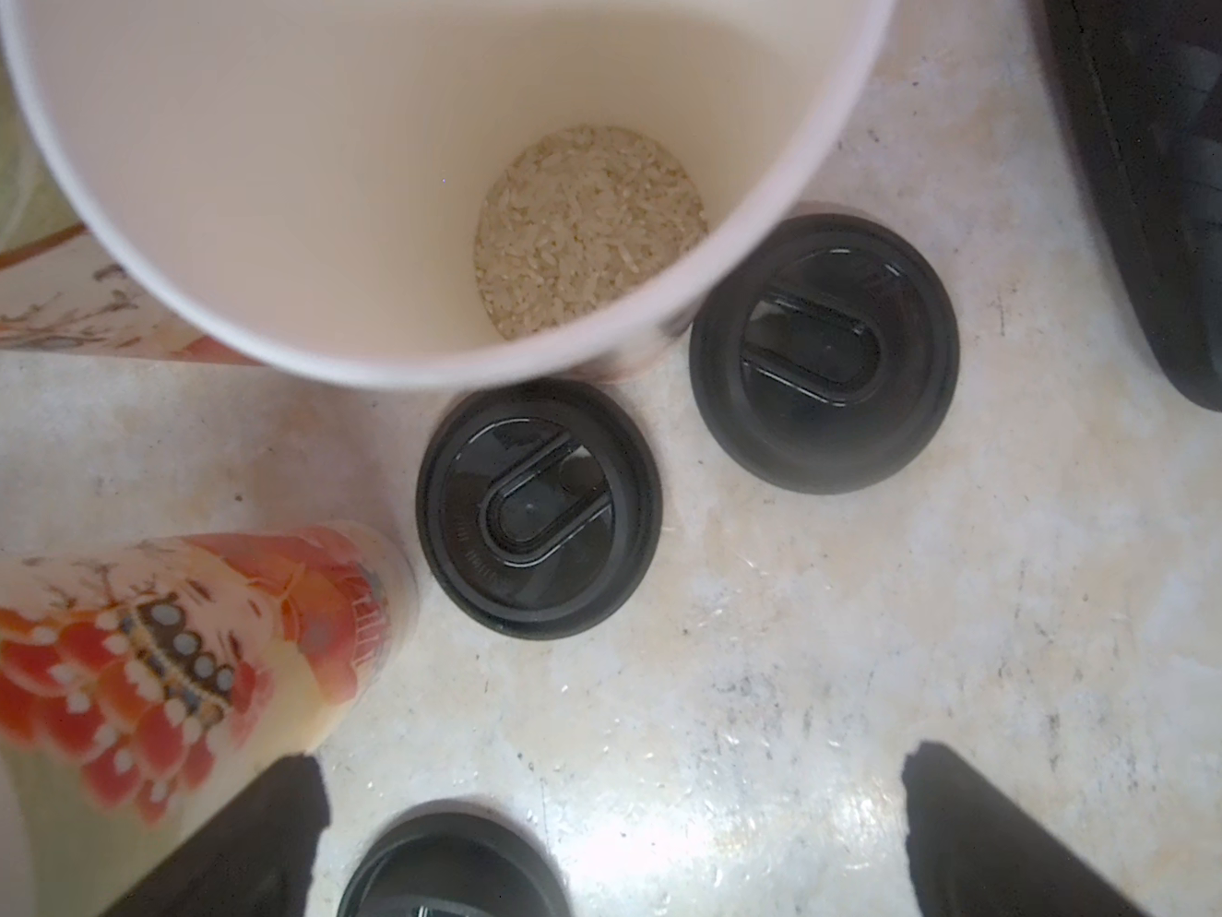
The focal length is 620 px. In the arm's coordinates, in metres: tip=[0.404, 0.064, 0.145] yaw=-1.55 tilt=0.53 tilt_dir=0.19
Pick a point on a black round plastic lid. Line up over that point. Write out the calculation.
Black round plastic lid: pixel (824, 332)
Where the gripper would land: (645, 622)
Offset right in the picture ≈ 0.060 m
Offset up in the picture ≈ 0.094 m
Picture right, in the arm's axes = (cos(yaw), sin(yaw)) = (cos(-1.55), sin(-1.55)) = (0.021, -1.000)
Picture up, in the arm's axes = (-sin(yaw), cos(yaw)) = (1.000, 0.021)
Move = offset right × picture right + offset up × picture up = 0.060 × (0.021, -1.000) + 0.094 × (1.000, 0.021) = (0.095, -0.058) m
Goal = tip + move = (0.404, 0.064) + (0.095, -0.058) = (0.499, 0.006) m
Length of the move = √(0.095² + (-0.058)²) = 0.111 m
Lined up before the move (within 0.02 m)? 0.111 ≥ 0.02, so no
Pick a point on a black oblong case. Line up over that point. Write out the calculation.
Black oblong case: pixel (1187, 29)
Where the gripper would land: (645, 622)
Offset right in the picture ≈ 0.156 m
Offset up in the picture ≈ 0.168 m
Picture right, in the arm's axes = (cos(yaw), sin(yaw)) = (cos(-1.55), sin(-1.55)) = (0.021, -1.000)
Picture up, in the arm's axes = (-sin(yaw), cos(yaw)) = (1.000, 0.021)
Move = offset right × picture right + offset up × picture up = 0.156 × (0.021, -1.000) + 0.168 × (1.000, 0.021) = (0.171, -0.152) m
Goal = tip + move = (0.404, 0.064) + (0.171, -0.152) = (0.575, -0.088) m
Length of the move = √(0.171² + (-0.152)²) = 0.229 m
Lined up before the move (within 0.02 m)? 0.229 ≥ 0.02, so no
